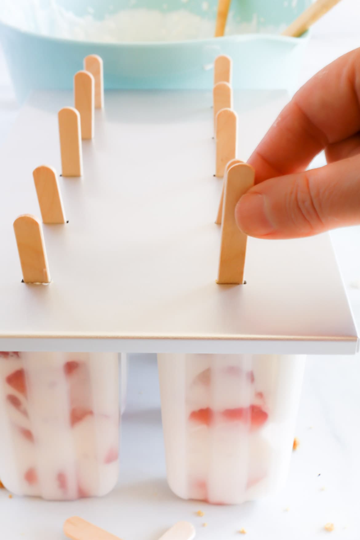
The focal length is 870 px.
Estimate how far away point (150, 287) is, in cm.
33.2
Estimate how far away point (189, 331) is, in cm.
31.0
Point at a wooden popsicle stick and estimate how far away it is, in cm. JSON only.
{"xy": [230, 228], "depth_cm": 32.1}
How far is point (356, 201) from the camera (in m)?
0.281
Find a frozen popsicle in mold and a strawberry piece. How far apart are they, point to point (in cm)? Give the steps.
Frozen popsicle in mold: at (228, 423), depth ≈ 35.5 cm
Strawberry piece: at (246, 415), depth ≈ 35.3 cm
Offset across the image ≈ 0.8 cm
Depth offset = 35.5 − 35.3 = 0.2 cm
Distance = √(offset across the image² + depth offset²) = √(0.8² + 0.2²) = 0.8 cm
